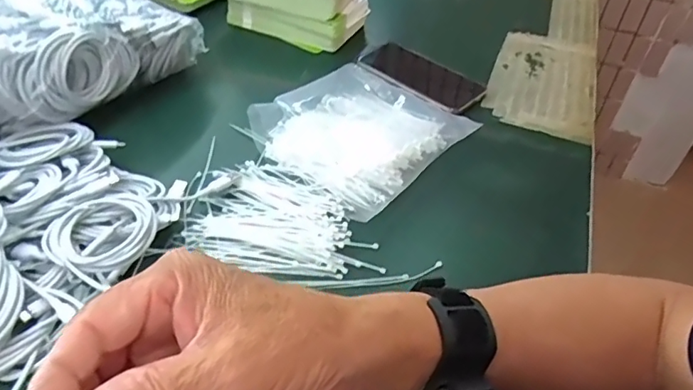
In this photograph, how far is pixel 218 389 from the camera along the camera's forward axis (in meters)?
0.202

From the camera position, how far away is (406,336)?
10.11 inches

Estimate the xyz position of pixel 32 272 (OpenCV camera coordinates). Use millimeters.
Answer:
(-245, 61, 413)

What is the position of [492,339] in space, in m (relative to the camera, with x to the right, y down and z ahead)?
(0.076, 0.076, 0.278)

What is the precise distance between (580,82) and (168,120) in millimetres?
526

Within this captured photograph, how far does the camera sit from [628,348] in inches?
11.74

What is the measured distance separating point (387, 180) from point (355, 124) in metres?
0.088

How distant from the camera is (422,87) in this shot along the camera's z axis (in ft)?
2.171

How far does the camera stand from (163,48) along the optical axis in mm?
580

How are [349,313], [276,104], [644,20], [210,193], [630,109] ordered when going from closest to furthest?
[349,313] → [210,193] → [276,104] → [644,20] → [630,109]

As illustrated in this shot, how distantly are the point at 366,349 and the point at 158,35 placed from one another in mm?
450

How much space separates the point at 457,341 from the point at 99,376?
0.168 m

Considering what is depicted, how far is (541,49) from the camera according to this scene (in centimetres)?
71.0

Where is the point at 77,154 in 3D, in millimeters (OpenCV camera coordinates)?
(-254, -38, 500)

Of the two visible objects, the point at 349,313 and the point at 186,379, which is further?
the point at 349,313

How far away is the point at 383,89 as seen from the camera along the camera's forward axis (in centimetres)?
62.4

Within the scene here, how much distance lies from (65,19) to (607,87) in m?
1.353

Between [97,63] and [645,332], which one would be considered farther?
[97,63]

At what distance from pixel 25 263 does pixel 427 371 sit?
0.328 metres

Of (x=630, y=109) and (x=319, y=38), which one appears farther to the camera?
(x=630, y=109)

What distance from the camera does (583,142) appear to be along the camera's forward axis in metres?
0.579

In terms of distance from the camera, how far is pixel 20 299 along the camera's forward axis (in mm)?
377

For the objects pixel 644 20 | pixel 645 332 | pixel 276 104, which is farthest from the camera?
pixel 644 20
